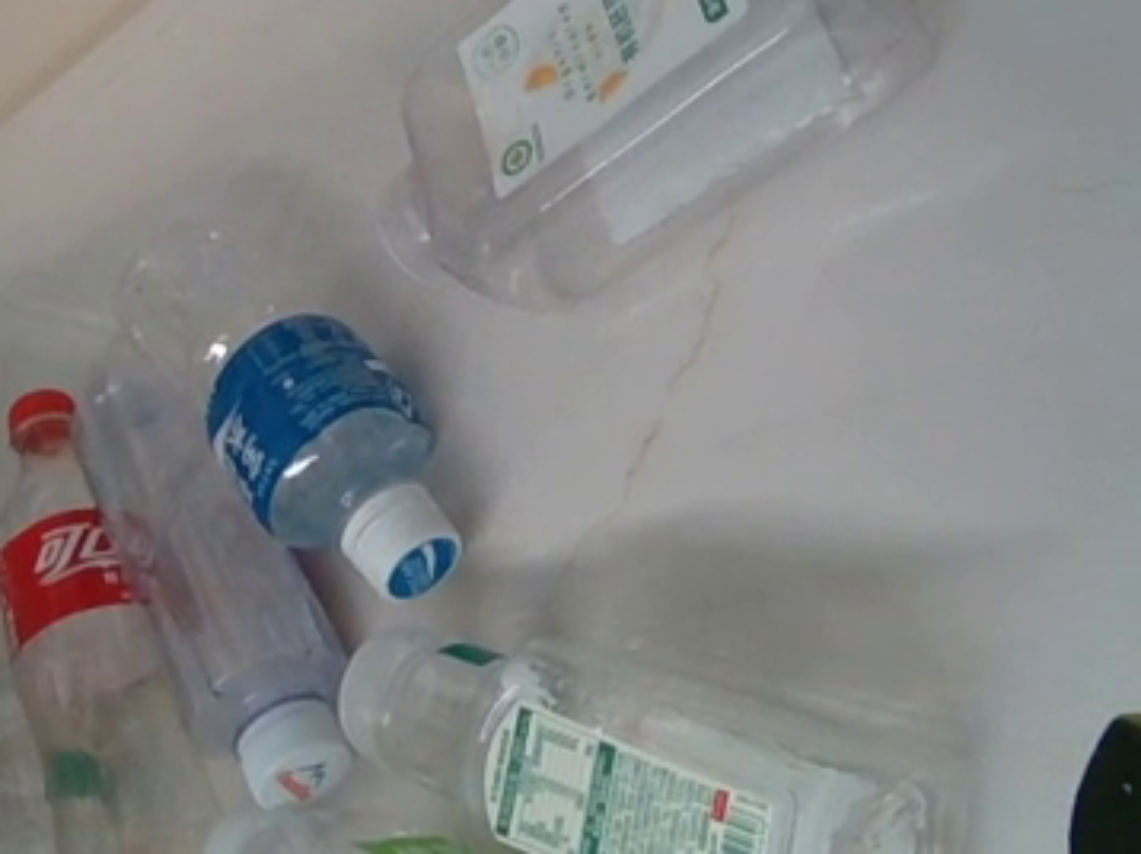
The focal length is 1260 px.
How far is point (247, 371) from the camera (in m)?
0.393
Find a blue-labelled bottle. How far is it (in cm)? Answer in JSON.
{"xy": [313, 428], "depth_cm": 37.8}
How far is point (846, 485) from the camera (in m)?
0.310
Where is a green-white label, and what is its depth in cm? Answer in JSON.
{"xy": [591, 804], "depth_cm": 26.9}
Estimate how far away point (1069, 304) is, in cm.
28.3
